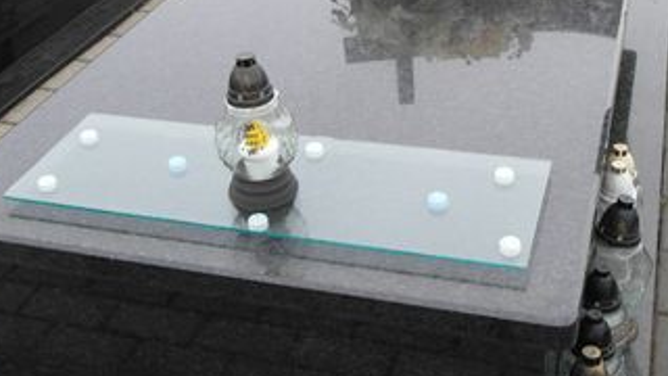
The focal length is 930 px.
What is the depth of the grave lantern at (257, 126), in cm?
135.1
